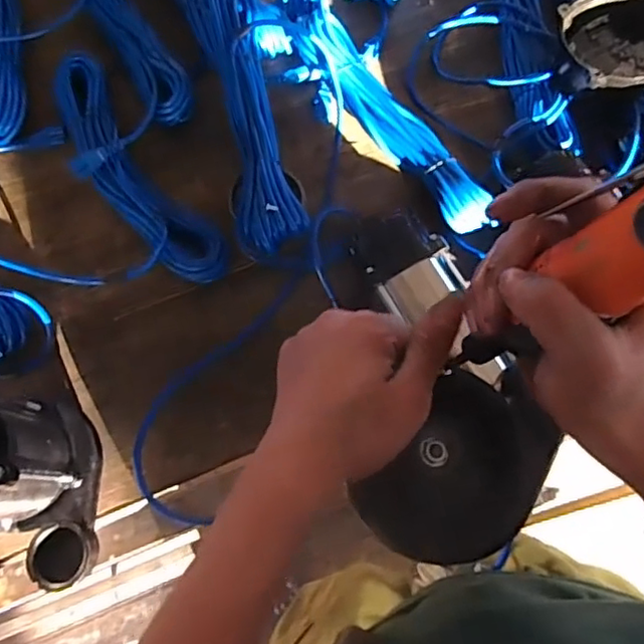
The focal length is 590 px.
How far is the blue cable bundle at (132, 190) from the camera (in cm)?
69.5
